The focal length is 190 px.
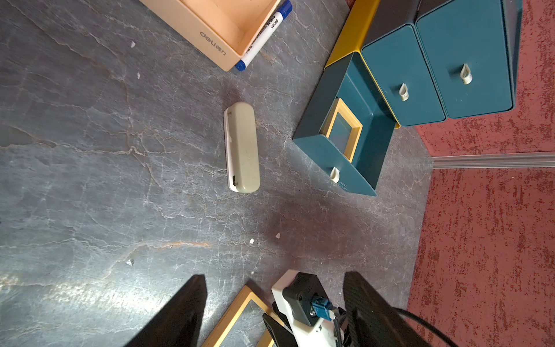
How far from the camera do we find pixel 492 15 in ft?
0.705

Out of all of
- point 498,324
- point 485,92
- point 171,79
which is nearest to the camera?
point 171,79

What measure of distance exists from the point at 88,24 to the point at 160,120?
97mm

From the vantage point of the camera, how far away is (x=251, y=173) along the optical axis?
0.784ft

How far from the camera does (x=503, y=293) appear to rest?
1.767 ft

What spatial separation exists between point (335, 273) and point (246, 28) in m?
0.436

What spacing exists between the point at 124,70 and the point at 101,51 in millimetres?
22

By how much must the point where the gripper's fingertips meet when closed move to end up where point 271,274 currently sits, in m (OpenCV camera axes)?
(-0.006, 0.101, 0.213)

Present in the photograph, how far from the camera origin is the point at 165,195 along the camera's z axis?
0.221 meters

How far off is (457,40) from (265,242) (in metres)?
0.361

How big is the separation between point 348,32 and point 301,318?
1.419 ft

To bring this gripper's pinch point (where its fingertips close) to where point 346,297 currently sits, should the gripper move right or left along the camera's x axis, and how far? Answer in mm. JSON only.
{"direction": "right", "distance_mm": 34}

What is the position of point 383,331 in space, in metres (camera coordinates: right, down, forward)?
(0.035, 0.049, 0.063)

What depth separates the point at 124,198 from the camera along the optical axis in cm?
19.9

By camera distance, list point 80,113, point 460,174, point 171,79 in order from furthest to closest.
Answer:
point 460,174 > point 171,79 > point 80,113

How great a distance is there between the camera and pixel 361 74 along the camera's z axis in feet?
1.295

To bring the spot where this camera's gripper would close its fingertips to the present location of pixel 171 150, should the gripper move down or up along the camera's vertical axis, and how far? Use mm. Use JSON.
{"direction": "up", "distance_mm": 73}

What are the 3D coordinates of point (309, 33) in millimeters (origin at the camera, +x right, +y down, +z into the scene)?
(62, -236, 355)

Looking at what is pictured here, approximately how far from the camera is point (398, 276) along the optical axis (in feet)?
1.910

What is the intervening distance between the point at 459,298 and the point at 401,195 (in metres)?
0.346

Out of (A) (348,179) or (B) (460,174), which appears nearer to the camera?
(A) (348,179)

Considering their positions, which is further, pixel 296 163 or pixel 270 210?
pixel 296 163

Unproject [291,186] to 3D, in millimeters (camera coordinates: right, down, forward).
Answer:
(27, 22, 332)

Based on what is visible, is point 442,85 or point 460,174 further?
point 460,174

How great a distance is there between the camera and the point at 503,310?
527 mm

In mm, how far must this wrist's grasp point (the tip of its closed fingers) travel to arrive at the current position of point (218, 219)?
179

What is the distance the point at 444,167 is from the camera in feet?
2.521
